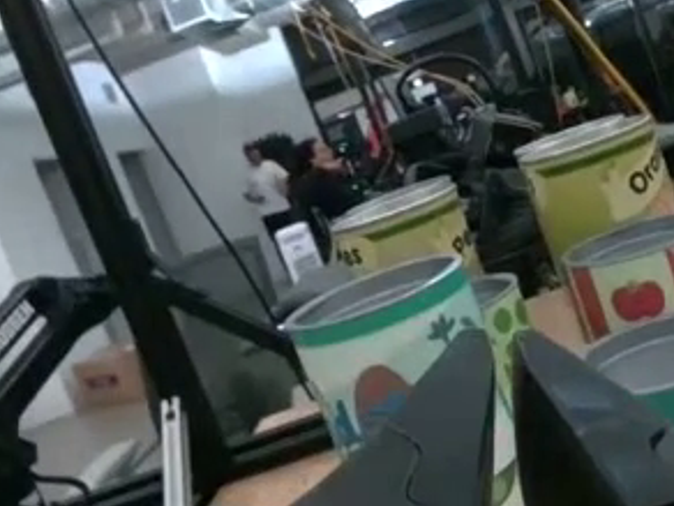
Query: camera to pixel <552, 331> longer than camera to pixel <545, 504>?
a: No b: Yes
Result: b: Yes
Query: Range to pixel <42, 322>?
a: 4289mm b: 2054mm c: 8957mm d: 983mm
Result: d: 983mm
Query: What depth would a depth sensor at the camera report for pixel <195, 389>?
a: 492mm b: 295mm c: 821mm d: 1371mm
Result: c: 821mm
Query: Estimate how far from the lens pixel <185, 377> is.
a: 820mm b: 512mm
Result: a: 820mm
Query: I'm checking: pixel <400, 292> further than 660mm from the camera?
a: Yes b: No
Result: b: No
